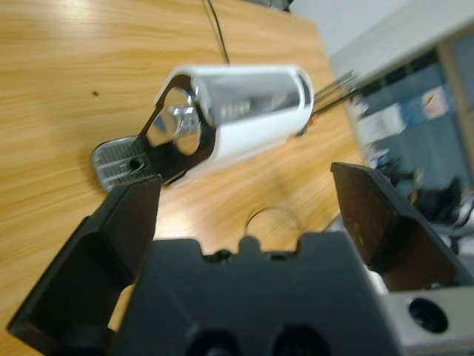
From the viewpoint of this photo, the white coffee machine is 216 mm away.
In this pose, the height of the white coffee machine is 222 mm.
